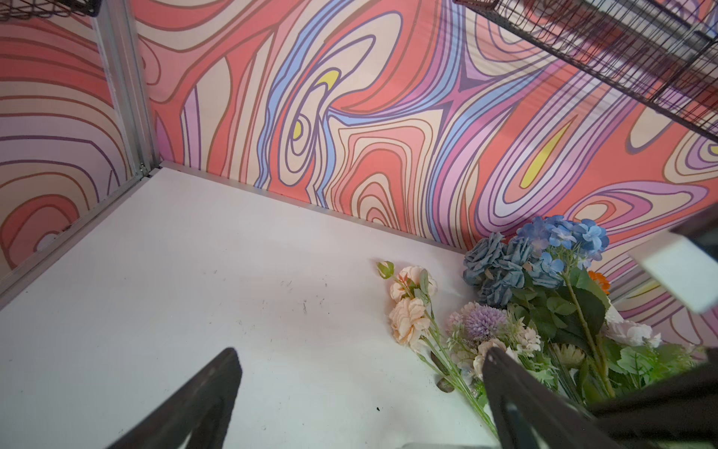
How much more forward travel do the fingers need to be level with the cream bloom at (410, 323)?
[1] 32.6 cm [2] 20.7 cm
2

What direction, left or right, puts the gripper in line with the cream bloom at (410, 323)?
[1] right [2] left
1

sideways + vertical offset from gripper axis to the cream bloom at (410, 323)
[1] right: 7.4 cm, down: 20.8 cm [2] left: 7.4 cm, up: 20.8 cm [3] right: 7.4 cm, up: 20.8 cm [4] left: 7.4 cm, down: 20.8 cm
1

